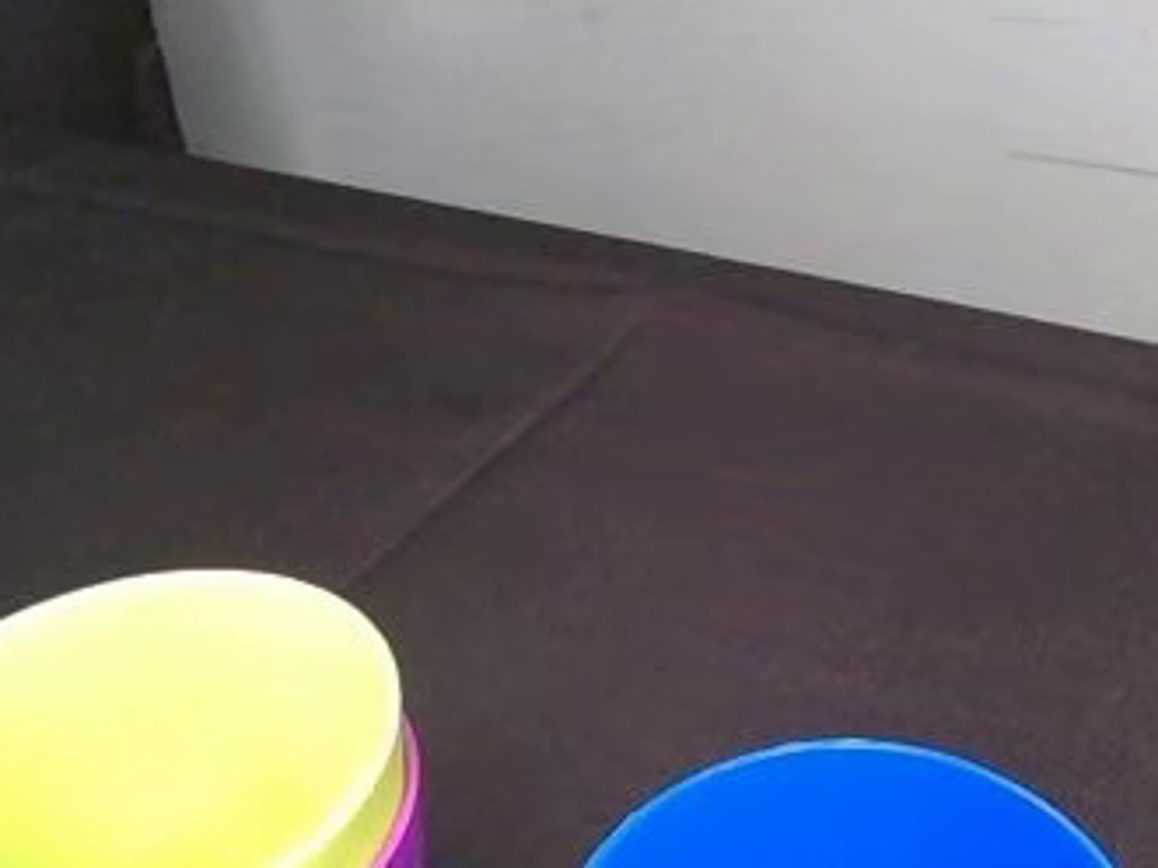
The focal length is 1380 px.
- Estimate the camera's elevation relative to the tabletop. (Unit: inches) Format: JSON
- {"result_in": 8.0}
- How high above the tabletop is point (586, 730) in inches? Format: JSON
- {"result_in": 0.0}
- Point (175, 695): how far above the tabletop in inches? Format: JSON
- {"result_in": 3.1}
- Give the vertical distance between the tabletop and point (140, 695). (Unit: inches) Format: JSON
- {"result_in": 3.1}
